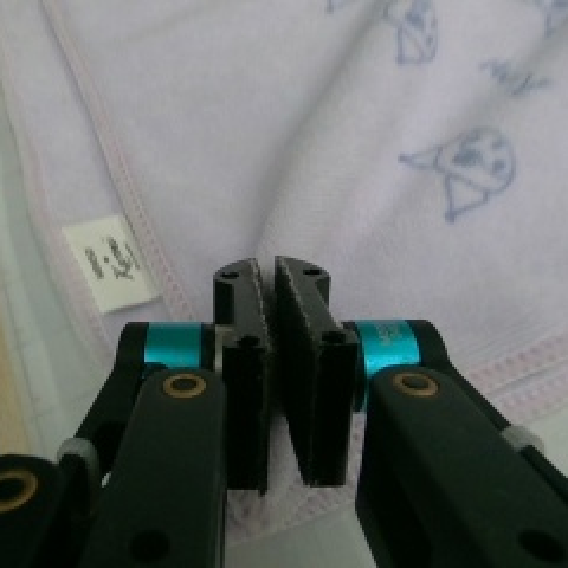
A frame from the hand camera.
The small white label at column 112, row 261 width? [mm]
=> approximately 16 mm
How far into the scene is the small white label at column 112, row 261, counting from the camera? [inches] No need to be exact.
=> approximately 6 in
